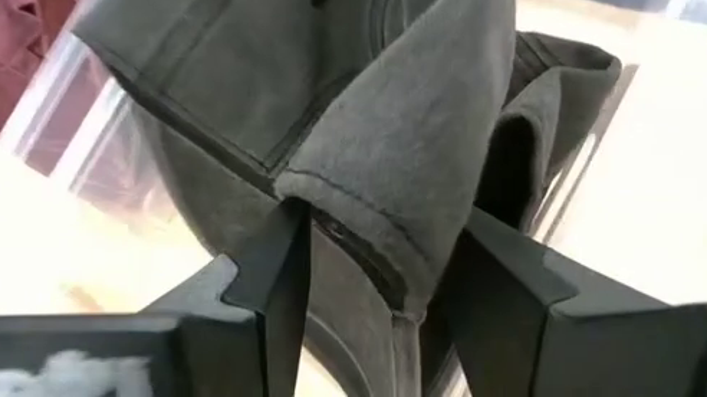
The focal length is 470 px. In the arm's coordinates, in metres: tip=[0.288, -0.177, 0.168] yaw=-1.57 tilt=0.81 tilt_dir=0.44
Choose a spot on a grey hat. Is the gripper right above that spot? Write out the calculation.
Grey hat: at (364, 217)
Where the gripper would land: (378, 215)
Gap right in the image ~ 0.005 m (measured in the arm's xy plane; from this camera angle, the point appears left of the landing spot)
Gap up in the image ~ -0.005 m
Image right, in the arm's axes = (cos(yaw), sin(yaw)) = (cos(-1.57), sin(-1.57)) = (0.001, -1.000)
Image up, in the arm's axes = (-sin(yaw), cos(yaw)) = (1.000, 0.001)
Move = gap right * image right + gap up * image up = 0.005 * (0.001, -1.000) + (-0.005) * (1.000, 0.001) = (-0.005, -0.005) m
New position = tip + move = (0.288, -0.177) + (-0.005, -0.005) = (0.283, -0.182) m
Length of the move = sqrt((-0.005)**2 + (-0.005)**2) = 0.007 m
Lined up (within 0.02 m)? 0.007 < 0.02, so yes
